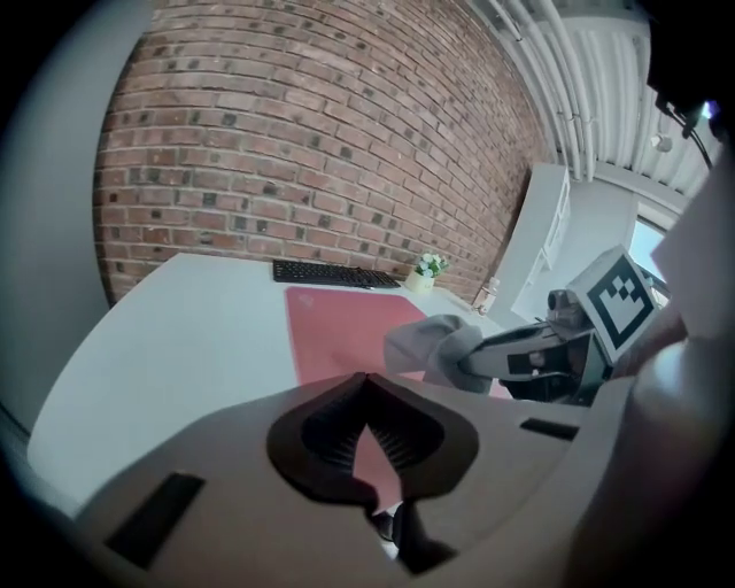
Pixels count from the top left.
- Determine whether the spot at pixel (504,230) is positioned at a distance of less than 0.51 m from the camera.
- No
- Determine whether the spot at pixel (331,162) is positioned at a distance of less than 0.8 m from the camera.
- Yes
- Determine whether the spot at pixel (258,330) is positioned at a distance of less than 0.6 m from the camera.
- Yes
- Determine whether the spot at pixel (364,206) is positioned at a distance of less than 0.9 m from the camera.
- Yes
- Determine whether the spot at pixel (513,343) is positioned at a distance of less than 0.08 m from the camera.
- No
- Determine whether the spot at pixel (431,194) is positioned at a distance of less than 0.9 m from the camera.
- Yes
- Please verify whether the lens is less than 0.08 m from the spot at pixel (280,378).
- No
